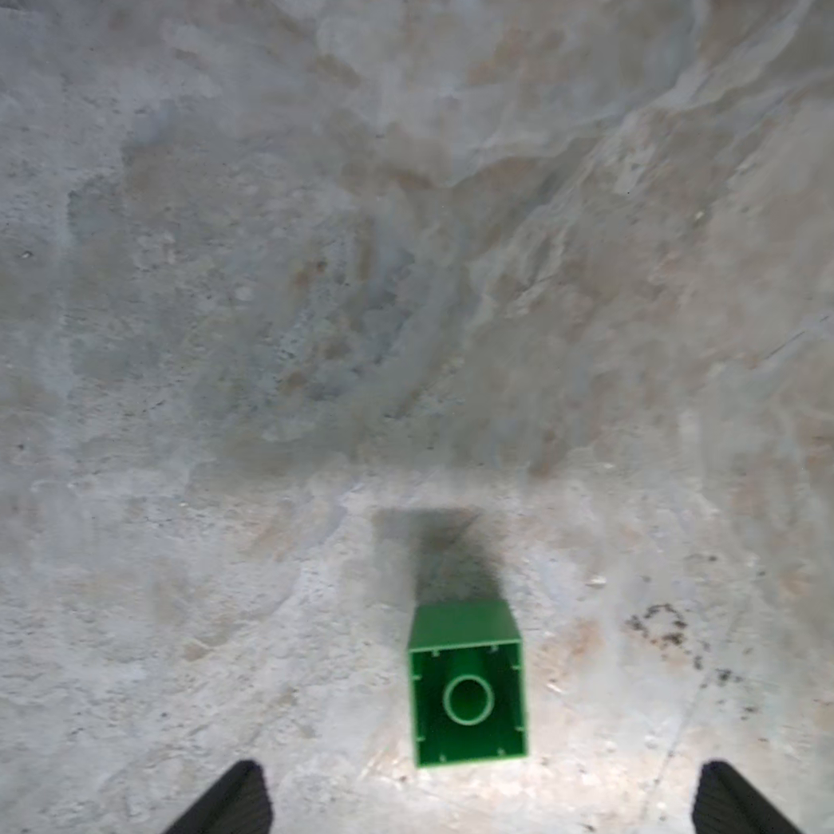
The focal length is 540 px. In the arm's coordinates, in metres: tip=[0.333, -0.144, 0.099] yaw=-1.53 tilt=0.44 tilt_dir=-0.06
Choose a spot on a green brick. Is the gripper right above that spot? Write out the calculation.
Green brick: at (467, 644)
Going straight down, the gripper lands at: (471, 657)
Error right in the picture ≈ -0.002 m
Error up in the picture ≈ 0.005 m
Picture right, in the arm's axes = (cos(yaw), sin(yaw)) = (cos(-1.53), sin(-1.53)) = (0.041, -0.999)
Picture up, in the arm's axes = (-sin(yaw), cos(yaw)) = (0.999, 0.041)
Move = error right × picture right + error up × picture up = -0.002 × (0.041, -0.999) + 0.005 × (0.999, 0.041) = (0.005, 0.002) m
Goal = tip + move = (0.333, -0.144) + (0.005, 0.002) = (0.338, -0.142) m
Length of the move = √(0.005² + 0.002²) = 0.005 m
Lined up (within 0.02 m)? 0.005 < 0.02, so yes
